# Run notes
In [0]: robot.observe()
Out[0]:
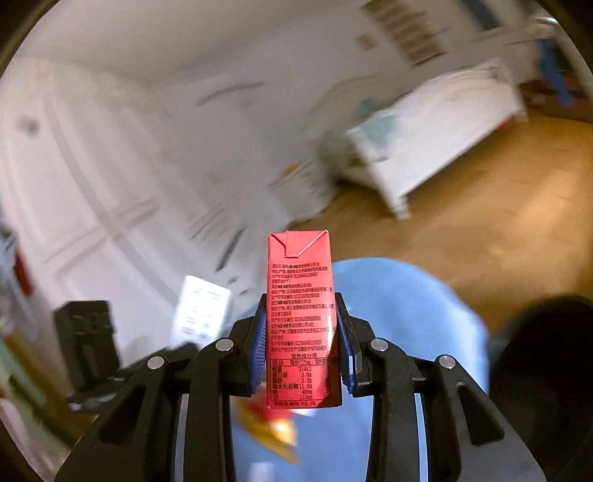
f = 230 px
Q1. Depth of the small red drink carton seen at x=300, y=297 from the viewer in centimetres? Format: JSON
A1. {"answer_cm": 11}

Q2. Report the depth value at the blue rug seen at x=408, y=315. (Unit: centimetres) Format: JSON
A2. {"answer_cm": 30}

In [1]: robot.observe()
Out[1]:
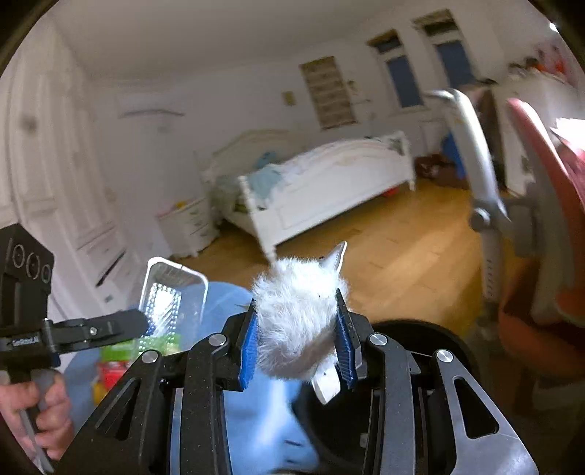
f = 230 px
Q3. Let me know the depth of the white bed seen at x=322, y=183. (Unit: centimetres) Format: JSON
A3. {"answer_cm": 179}

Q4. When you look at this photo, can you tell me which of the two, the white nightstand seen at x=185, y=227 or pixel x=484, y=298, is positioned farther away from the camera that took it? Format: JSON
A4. {"answer": "white nightstand seen at x=185, y=227"}

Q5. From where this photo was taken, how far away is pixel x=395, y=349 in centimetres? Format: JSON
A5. {"answer_cm": 7}

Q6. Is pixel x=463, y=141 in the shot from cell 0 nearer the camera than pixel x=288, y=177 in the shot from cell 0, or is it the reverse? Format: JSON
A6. {"answer": "pixel x=463, y=141 in the shot from cell 0"}

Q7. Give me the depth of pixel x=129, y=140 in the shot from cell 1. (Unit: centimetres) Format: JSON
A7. {"answer_cm": 210}

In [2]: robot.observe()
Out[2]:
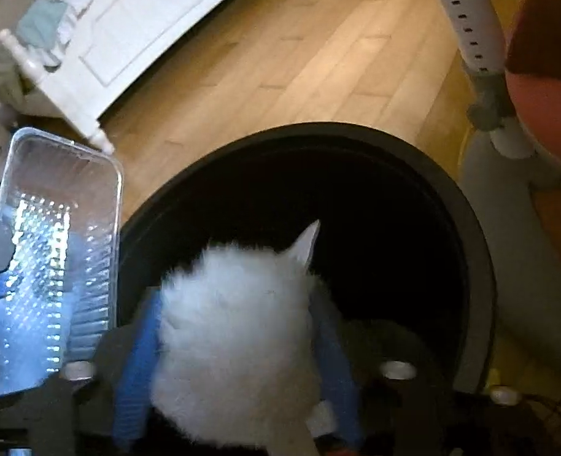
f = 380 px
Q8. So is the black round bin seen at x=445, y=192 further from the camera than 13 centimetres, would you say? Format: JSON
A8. {"answer": true}

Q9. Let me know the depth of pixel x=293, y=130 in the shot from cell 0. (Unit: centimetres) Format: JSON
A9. {"answer_cm": 310}

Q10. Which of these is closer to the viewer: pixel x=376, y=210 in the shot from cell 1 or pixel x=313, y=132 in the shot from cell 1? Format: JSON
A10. {"answer": "pixel x=376, y=210 in the shot from cell 1"}

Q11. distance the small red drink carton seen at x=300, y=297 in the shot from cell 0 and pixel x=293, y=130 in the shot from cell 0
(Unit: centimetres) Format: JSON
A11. {"answer_cm": 348}

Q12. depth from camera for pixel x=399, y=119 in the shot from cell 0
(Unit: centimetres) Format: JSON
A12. {"answer_cm": 121}

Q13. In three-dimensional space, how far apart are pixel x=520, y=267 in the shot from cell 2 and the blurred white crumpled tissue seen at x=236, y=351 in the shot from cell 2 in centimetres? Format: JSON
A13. {"answer_cm": 52}

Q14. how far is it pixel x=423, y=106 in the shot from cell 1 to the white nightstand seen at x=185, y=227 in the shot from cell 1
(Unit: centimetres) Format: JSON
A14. {"answer_cm": 372}

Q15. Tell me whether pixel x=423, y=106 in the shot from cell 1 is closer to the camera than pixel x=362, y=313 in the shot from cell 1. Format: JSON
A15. {"answer": false}

